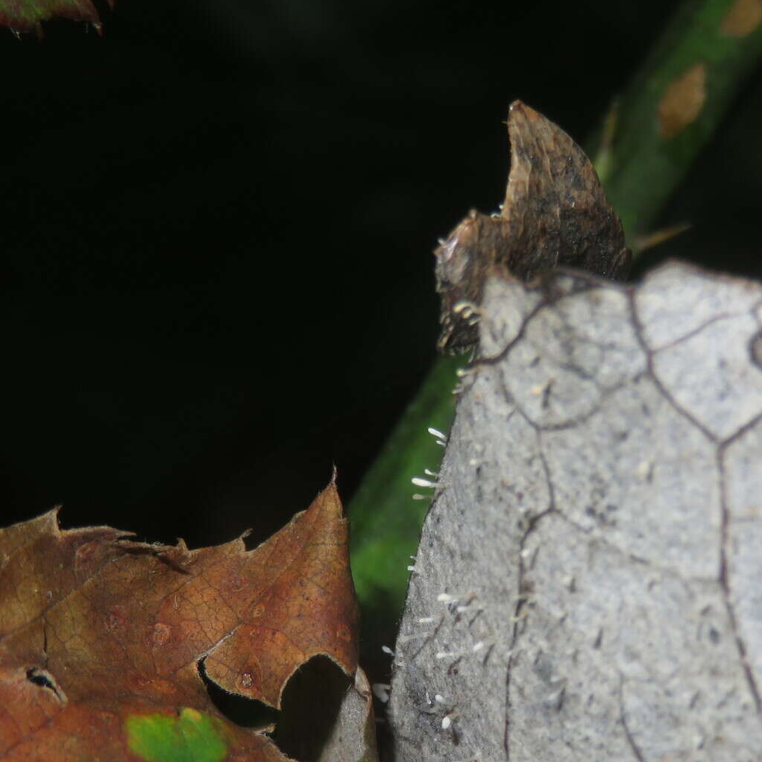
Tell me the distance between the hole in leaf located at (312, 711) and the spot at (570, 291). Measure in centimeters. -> Roughly 3 cm.
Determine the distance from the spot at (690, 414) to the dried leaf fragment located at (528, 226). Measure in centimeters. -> Roughly 1 cm.
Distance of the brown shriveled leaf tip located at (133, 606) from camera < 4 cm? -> No.
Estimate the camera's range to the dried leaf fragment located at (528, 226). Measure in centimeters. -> Roughly 7 cm.
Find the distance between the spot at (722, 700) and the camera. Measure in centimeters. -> Roughly 6 cm.
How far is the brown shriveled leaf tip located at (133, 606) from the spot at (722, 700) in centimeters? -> Roughly 3 cm.
